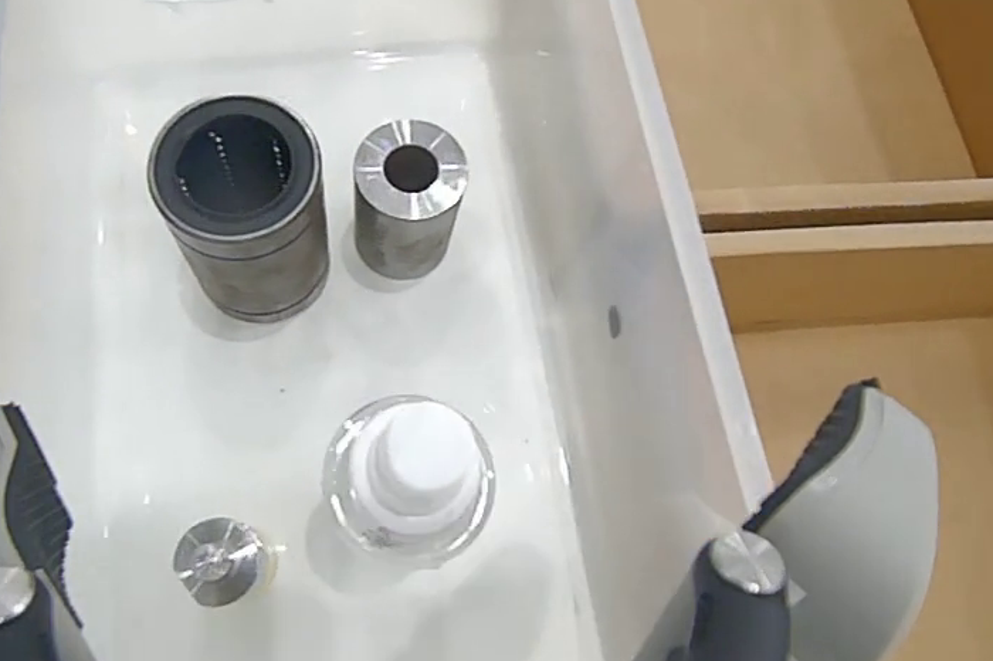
Suppose a detector swapped the horizontal pixel positions of the smaller steel cylinder at (407, 199) and the small metal knob at (220, 558), with x growing rightward. Would the x-value it gives the smaller steel cylinder at (407, 199) be too small or too large? Answer: too small
Would pulling the smaller steel cylinder at (407, 199) toward the small metal knob at (220, 558) mean dragging it to the right in the image? Answer: no
If you crop this photo from the top edge downward, is the small metal knob at (220, 558) the last of the two to be cut away, compared with the smaller steel cylinder at (407, 199)? Answer: yes
